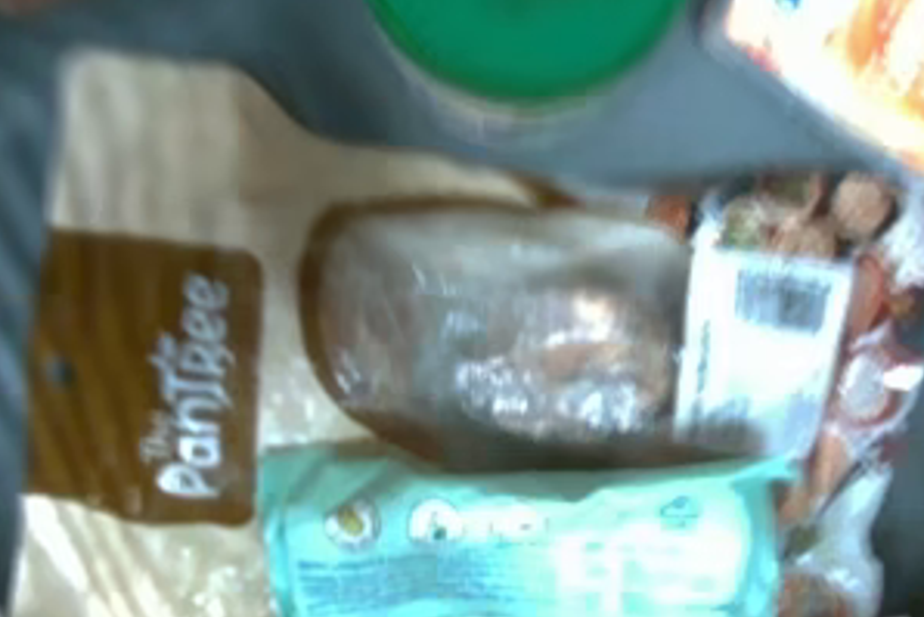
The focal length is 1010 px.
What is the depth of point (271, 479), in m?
0.243
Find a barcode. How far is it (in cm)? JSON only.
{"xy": [782, 302], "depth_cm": 24.8}
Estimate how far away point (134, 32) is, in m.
0.245
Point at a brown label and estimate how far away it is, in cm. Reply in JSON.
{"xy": [147, 305], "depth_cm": 24.3}
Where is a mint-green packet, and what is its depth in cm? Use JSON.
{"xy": [556, 599], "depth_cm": 24.3}
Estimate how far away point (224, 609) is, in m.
0.259
